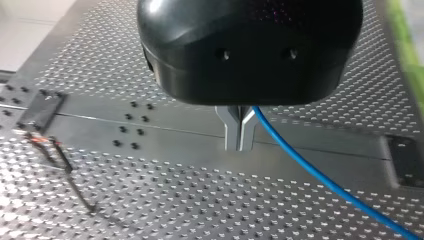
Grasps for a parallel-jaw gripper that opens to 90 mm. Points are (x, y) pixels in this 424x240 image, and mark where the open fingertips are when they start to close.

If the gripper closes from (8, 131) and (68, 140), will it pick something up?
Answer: No

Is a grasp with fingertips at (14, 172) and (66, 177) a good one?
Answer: No

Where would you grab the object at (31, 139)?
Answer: [[39, 176], [60, 134]]

